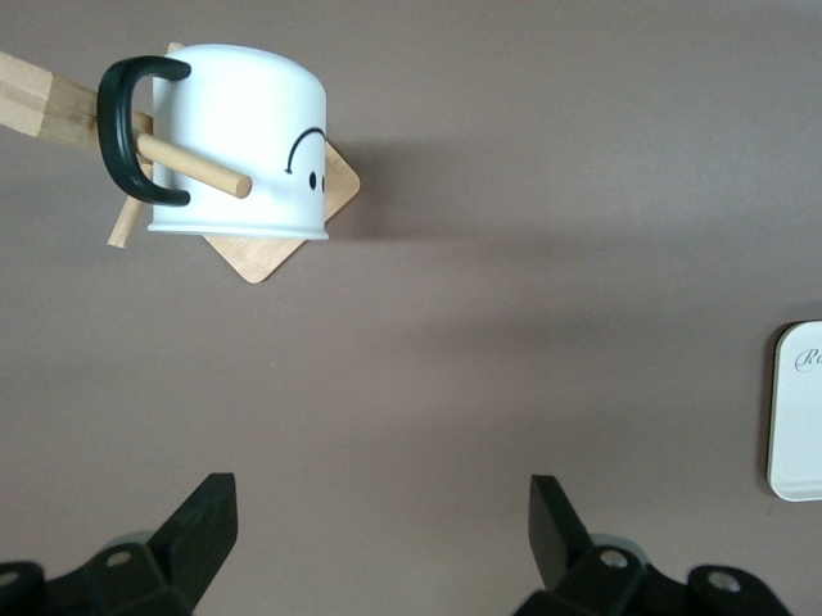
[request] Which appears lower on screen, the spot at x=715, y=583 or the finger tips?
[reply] The spot at x=715, y=583
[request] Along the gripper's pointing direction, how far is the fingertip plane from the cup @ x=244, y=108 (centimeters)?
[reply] 6.6cm
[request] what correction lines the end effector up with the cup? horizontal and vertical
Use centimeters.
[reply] Left by 6.4cm, up by 14.7cm
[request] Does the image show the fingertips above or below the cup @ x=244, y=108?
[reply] Below
